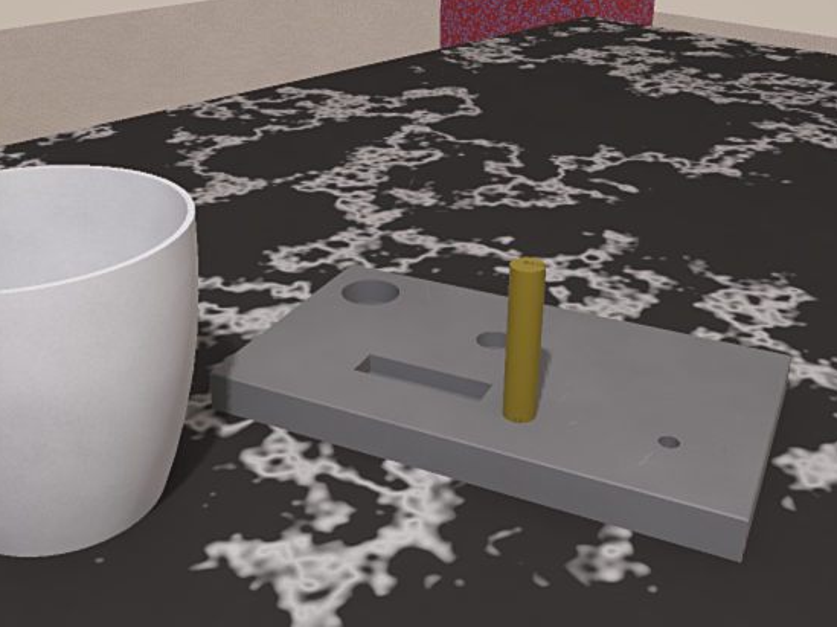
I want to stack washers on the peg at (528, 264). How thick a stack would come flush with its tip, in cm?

4.8 cm

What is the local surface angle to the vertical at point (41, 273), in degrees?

7°

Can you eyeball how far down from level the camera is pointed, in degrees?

27°

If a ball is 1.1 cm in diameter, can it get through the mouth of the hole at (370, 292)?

yes

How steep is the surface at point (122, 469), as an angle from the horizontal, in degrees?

76°

